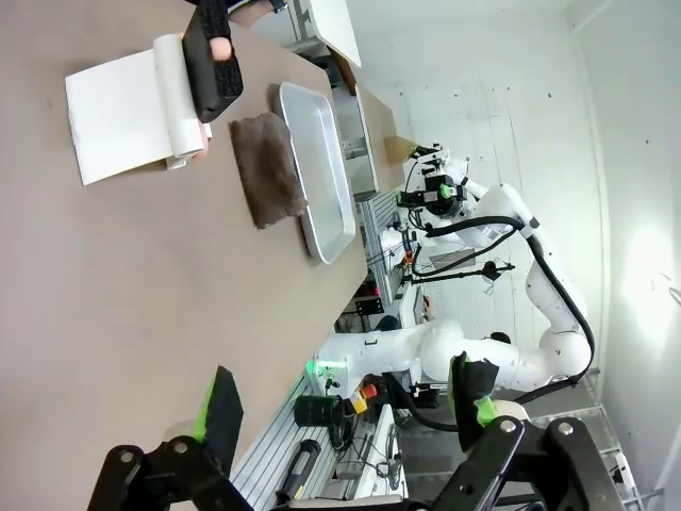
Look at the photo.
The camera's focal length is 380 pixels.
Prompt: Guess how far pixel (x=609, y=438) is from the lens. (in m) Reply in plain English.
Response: Somewhere near 2.90 m.

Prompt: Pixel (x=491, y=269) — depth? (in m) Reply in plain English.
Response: 2.45 m, roughly.

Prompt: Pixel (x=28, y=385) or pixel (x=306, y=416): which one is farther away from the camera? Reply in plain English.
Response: I think pixel (x=306, y=416).

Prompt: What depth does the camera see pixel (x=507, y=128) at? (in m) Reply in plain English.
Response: It's about 3.57 m away.

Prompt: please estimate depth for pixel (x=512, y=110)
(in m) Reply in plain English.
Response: The depth is 3.51 m.

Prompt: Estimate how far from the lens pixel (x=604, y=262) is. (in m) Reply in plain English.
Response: 3.54 m or so.

